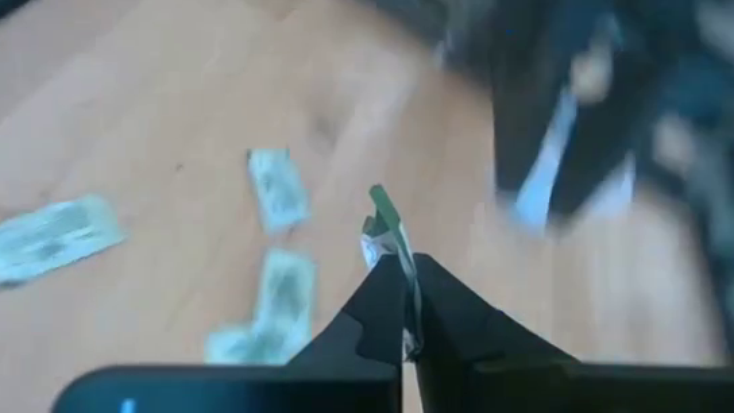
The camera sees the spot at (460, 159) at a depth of 42.7 cm.
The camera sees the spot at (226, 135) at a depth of 31.7 cm.
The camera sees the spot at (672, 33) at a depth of 17.6 cm.
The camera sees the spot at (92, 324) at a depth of 22.6 cm.
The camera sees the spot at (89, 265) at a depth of 23.8 cm.
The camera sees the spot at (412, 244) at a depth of 35.2 cm.
